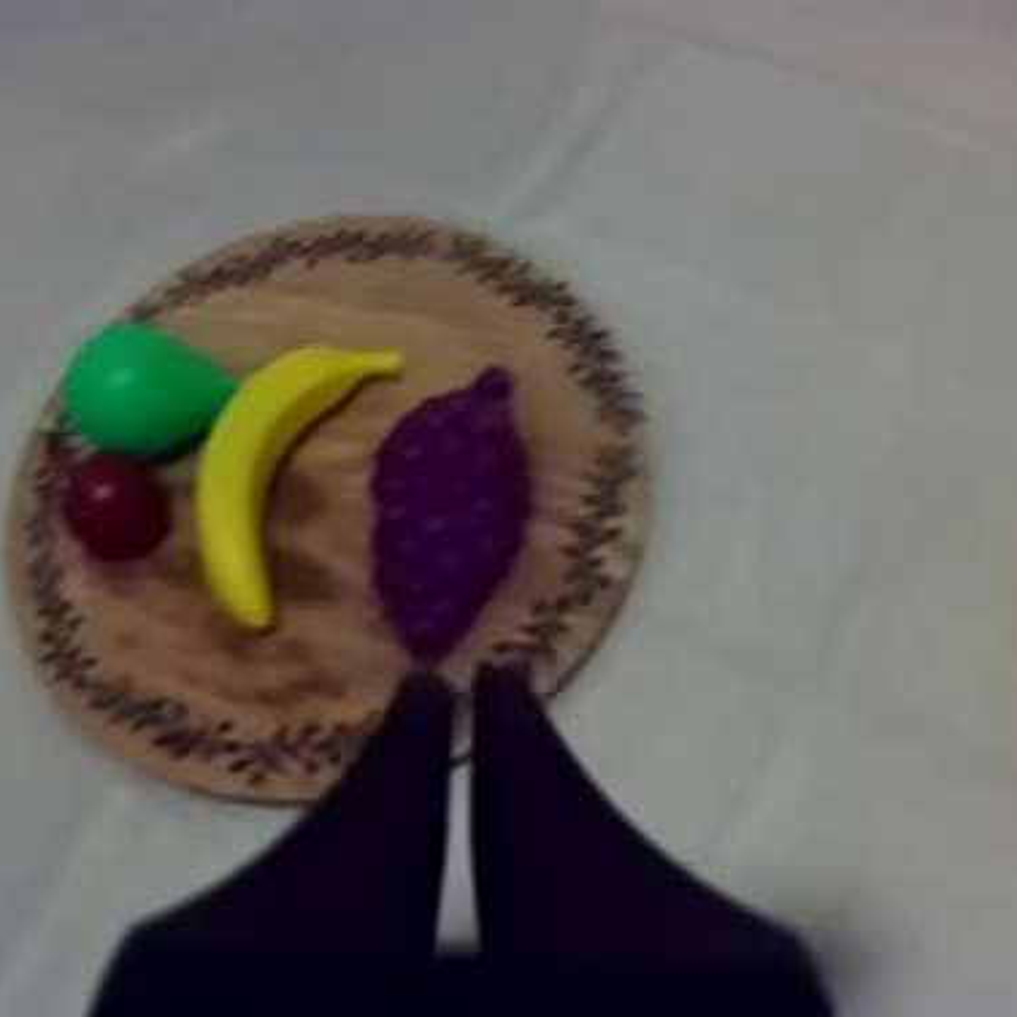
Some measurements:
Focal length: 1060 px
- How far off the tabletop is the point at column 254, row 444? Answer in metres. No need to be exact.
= 0.03
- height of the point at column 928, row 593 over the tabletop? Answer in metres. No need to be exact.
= 0.00
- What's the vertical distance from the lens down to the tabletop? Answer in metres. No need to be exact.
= 0.40
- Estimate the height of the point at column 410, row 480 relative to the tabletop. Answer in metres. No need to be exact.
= 0.05
